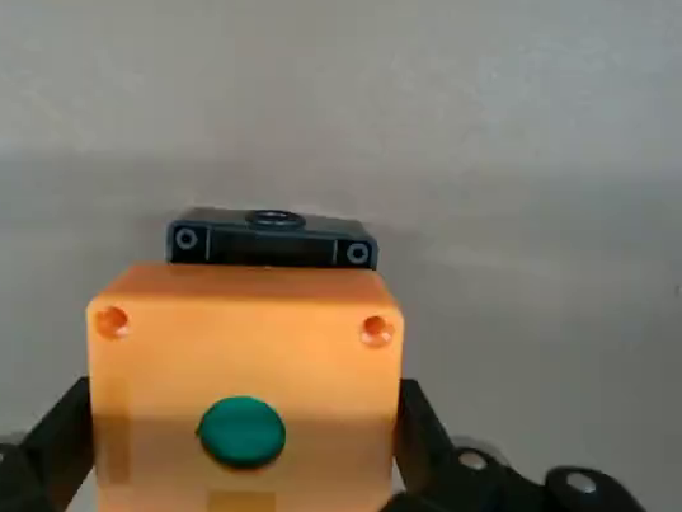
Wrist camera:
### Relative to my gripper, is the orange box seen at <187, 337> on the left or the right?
Going by the photo, left.

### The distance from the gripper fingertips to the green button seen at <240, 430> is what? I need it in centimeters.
It's 3.5 cm.

